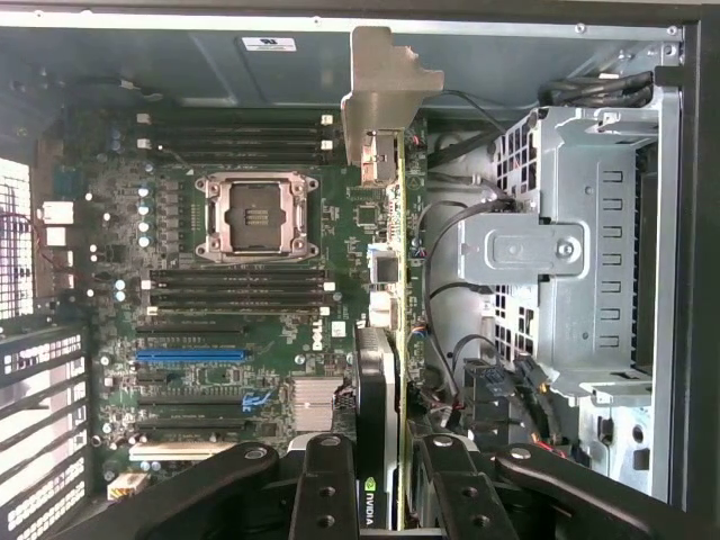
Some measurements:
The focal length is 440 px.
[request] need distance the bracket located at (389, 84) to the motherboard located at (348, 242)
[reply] 25.2 cm.
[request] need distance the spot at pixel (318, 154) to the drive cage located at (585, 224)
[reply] 21.1 cm.
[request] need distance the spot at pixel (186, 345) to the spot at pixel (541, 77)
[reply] 34.3 cm.
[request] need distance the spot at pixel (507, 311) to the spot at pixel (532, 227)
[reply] 8.6 cm.
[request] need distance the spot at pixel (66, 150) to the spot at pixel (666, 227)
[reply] 42.7 cm.
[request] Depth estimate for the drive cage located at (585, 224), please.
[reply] 30.2 cm.
